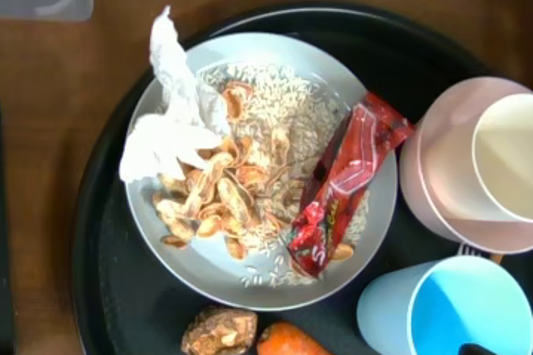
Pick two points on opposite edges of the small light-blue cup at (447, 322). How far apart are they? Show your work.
Real span ≈ 9.3 cm
Edges: (371, 346), (526, 299)
Apparent span = √((526 - 371)² + (346 - 299)²) = 162 px
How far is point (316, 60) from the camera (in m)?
0.339
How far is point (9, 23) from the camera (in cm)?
32.6
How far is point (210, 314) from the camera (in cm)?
30.2
